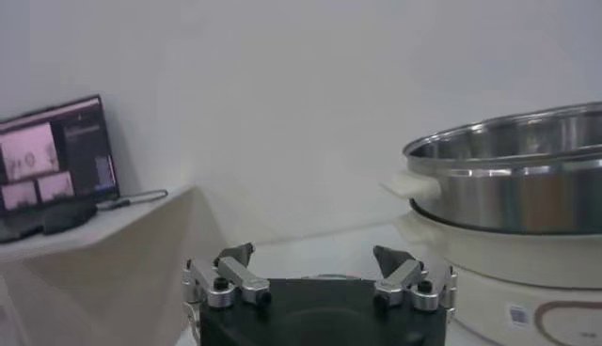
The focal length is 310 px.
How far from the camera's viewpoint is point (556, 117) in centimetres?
44.3

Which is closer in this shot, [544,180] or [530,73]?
[544,180]

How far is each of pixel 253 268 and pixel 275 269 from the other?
58mm

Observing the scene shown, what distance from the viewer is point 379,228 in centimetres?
72.0

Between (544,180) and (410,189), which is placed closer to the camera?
(544,180)

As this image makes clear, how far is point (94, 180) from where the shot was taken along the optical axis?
0.75 meters

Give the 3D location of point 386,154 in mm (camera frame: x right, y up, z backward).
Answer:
(194, 46, -718)

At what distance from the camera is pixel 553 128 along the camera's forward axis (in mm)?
445

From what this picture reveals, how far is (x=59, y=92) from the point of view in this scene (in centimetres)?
77.2

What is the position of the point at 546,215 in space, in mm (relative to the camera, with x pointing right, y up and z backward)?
(212, -36, -265)

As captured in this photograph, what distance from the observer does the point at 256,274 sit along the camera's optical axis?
0.66 metres

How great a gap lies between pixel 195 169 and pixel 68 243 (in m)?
0.35

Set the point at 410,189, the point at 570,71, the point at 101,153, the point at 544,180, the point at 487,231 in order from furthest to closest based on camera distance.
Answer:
the point at 101,153, the point at 570,71, the point at 410,189, the point at 487,231, the point at 544,180

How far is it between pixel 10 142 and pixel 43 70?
0.669 feet

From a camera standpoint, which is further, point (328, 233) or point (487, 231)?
point (328, 233)

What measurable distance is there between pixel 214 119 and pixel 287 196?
0.26 meters

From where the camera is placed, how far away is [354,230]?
29.42 inches

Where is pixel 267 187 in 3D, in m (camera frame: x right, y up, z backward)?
(-0.086, -0.032, -0.760)

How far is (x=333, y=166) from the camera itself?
0.73 m

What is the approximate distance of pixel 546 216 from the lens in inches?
10.46

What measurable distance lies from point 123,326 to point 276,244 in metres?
0.53

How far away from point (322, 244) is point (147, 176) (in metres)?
0.47

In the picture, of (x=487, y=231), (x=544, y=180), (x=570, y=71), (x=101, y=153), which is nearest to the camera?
(x=544, y=180)
